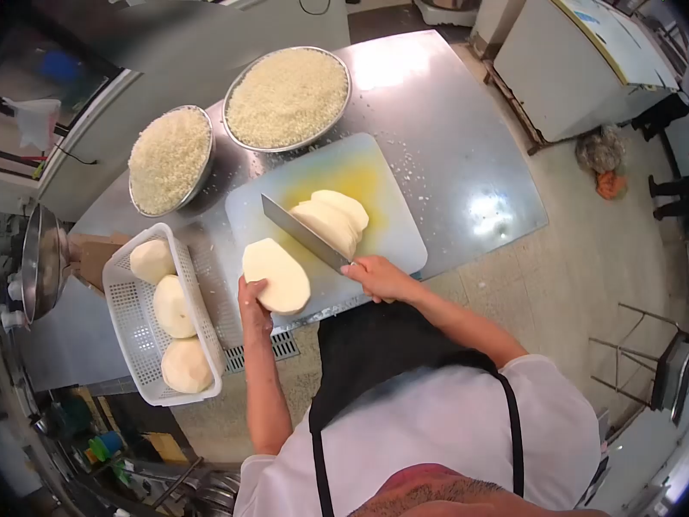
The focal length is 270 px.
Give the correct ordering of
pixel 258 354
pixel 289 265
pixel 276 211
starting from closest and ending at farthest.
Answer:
pixel 258 354, pixel 289 265, pixel 276 211

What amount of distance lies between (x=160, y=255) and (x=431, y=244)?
0.667m

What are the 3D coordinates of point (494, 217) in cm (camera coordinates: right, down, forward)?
(36.5, -9.9, 56.9)

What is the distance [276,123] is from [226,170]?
23.8 cm

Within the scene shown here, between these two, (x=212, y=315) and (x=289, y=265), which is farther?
(x=212, y=315)

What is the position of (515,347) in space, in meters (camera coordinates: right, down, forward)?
(0.272, 0.142, 0.342)

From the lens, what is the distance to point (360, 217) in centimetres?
53.5

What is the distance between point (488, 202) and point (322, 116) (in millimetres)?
435

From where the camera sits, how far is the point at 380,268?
17.93 inches

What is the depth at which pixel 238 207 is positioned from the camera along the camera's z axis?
1.957 ft

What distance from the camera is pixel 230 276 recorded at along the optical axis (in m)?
0.632

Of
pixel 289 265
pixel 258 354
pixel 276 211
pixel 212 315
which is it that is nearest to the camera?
pixel 258 354

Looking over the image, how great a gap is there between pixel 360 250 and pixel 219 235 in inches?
14.75

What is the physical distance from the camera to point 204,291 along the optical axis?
2.109ft

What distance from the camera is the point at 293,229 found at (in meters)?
0.562

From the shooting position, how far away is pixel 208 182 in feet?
2.120

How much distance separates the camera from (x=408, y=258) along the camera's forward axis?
1.815ft

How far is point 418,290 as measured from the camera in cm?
43.2

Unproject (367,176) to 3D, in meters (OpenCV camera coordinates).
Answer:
(0.050, -0.176, 0.556)

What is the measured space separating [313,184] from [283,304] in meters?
0.273

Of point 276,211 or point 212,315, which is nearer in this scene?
point 276,211

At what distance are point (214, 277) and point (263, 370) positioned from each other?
1.077 ft
